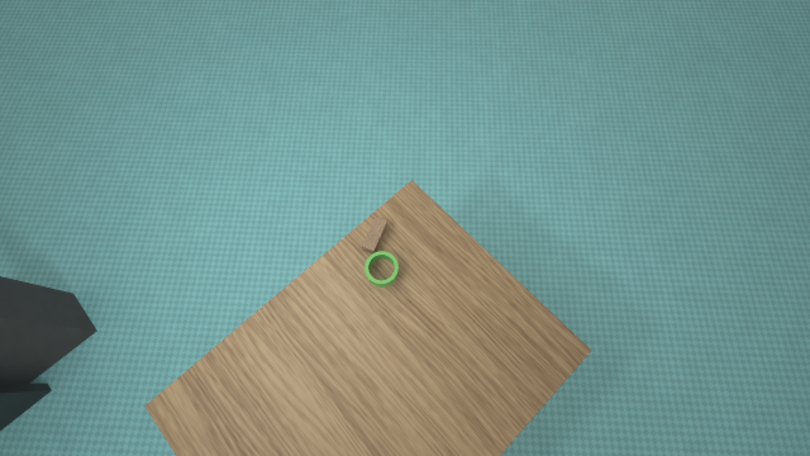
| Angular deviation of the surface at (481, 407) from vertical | 90 deg |
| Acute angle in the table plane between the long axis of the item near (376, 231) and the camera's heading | 23 deg |
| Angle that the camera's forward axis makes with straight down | 20 deg |
